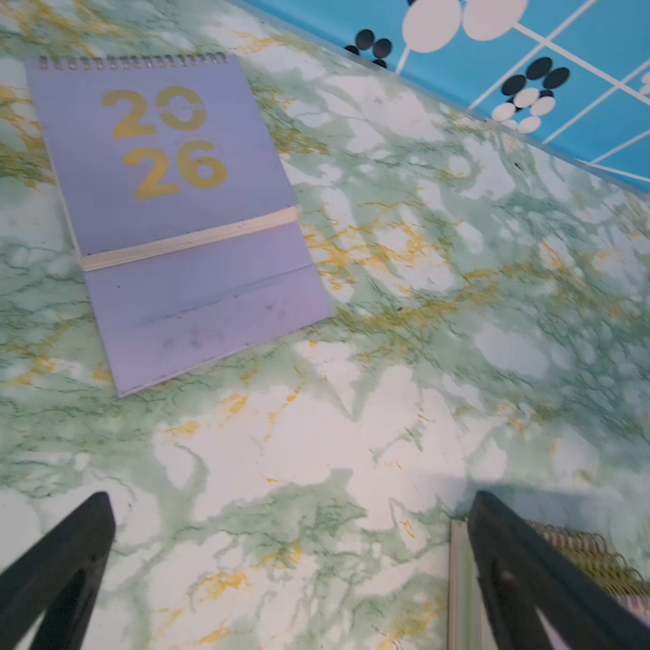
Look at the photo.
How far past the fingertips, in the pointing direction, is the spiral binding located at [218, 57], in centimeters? I'd say 29.0 centimeters.
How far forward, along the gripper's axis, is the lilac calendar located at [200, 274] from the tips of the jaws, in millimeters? 173 millimeters more.
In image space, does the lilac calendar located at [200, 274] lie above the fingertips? Yes.
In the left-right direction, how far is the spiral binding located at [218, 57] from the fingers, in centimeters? Close to 5.4 centimeters left.
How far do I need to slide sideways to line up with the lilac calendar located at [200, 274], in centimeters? Looks like 5.8 centimeters left.
